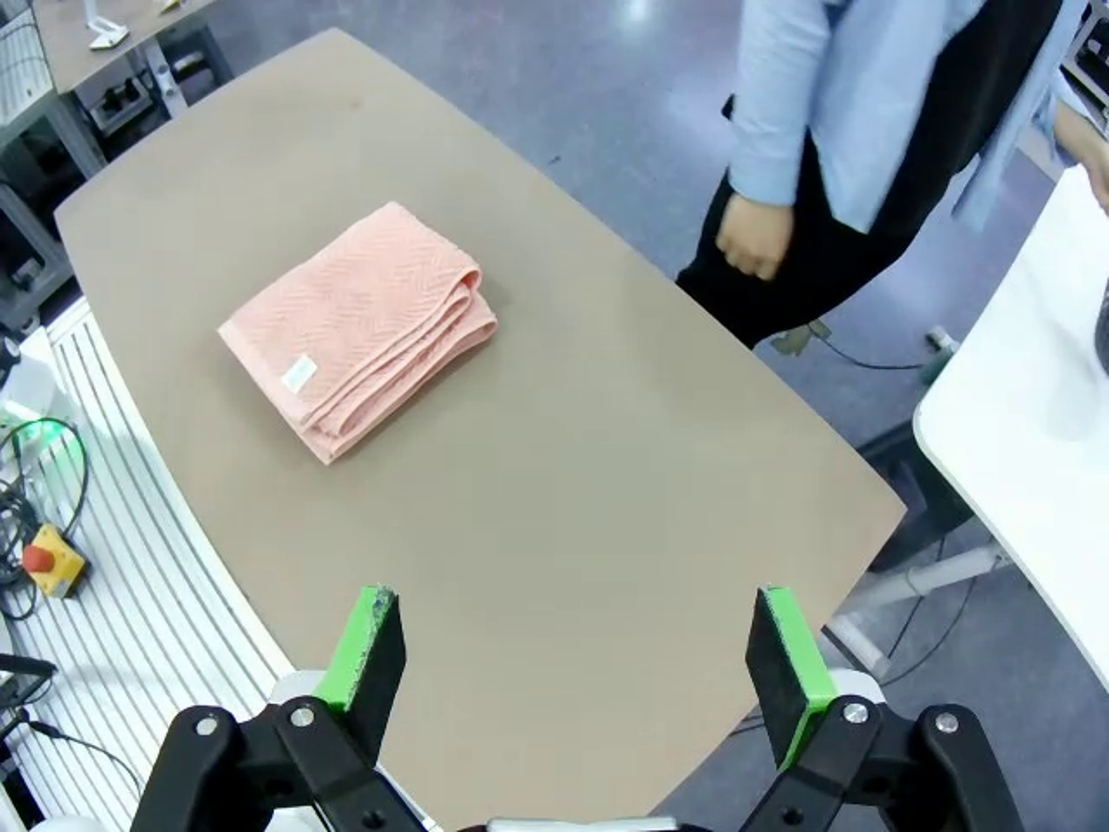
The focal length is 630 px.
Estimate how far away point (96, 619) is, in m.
0.683
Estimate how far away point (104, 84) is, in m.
1.869
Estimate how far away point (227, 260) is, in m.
0.727
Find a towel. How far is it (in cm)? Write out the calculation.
Position in the image: (356, 323)
Edge pixels: (268, 400), (458, 249)
Size in the image = √((458 - 268)² + (400 - 249)²) = 243 px
Actual size ≈ 25.7 cm
Distance from the camera = focal length · actual size / size in the image = 630 · 25.7 / 243 = 66.6 cm
